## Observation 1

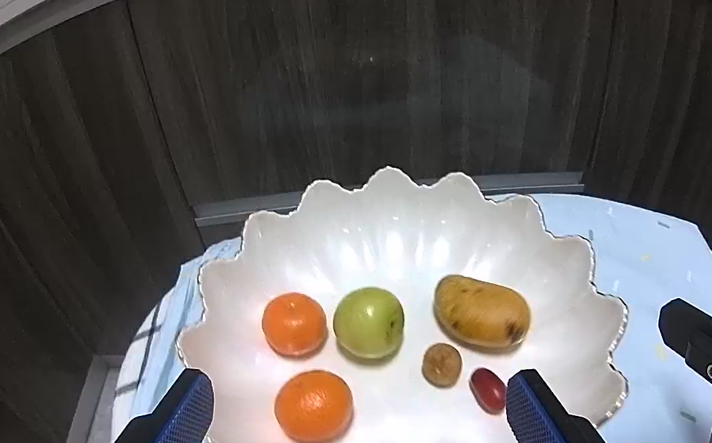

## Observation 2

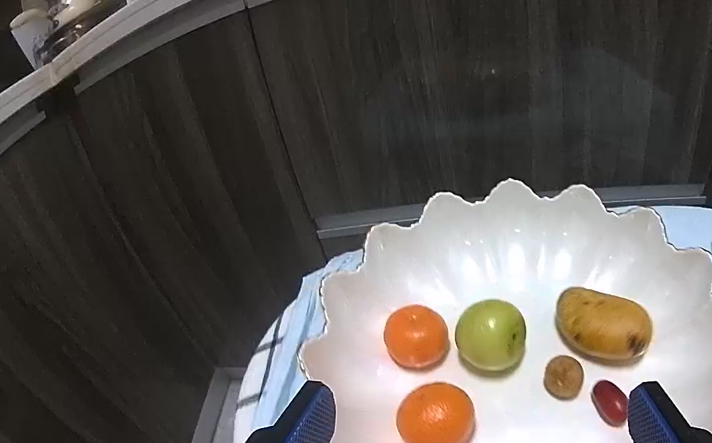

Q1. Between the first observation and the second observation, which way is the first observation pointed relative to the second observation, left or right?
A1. right

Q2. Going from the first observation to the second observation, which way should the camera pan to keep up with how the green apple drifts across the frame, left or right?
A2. right

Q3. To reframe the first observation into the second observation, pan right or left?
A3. left

